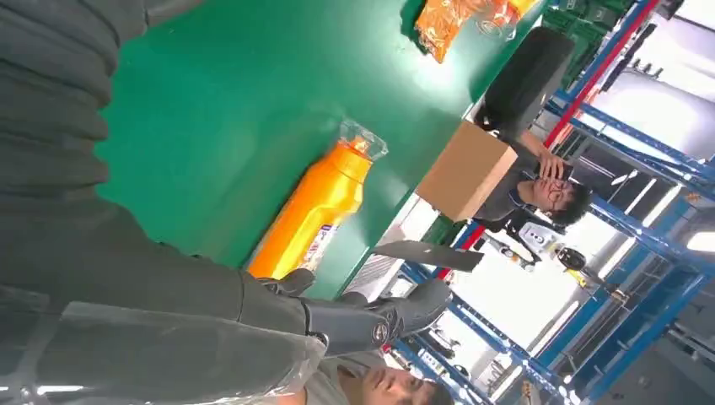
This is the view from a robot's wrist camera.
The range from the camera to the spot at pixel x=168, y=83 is 0.227 m.
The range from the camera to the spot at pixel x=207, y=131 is 0.275 m.
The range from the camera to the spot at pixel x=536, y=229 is 3.390 m.
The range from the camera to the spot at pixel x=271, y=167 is 0.371 m.
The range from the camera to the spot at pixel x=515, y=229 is 3.459 m.
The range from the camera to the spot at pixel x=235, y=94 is 0.276 m.
